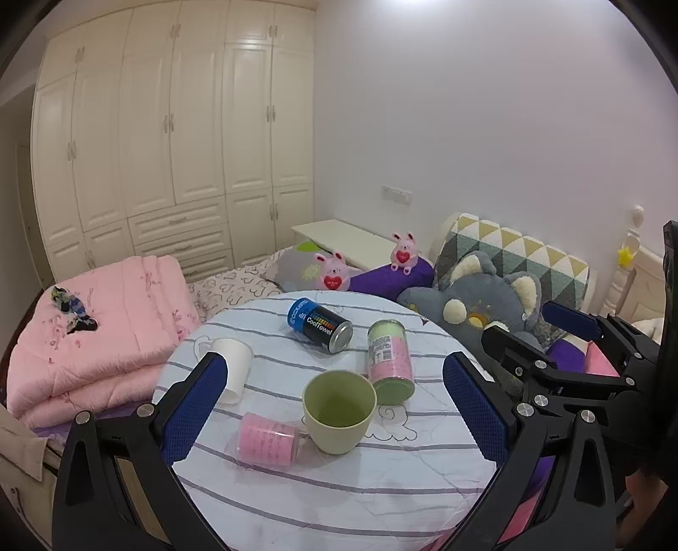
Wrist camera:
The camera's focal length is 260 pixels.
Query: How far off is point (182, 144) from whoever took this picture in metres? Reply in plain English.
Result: Around 1.44 m.
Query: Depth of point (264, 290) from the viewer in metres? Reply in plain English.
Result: 1.44 m or so.
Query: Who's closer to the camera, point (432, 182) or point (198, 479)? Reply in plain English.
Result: Pretty sure it's point (198, 479).
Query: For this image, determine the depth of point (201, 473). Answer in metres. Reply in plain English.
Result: I'd say 0.23 m.
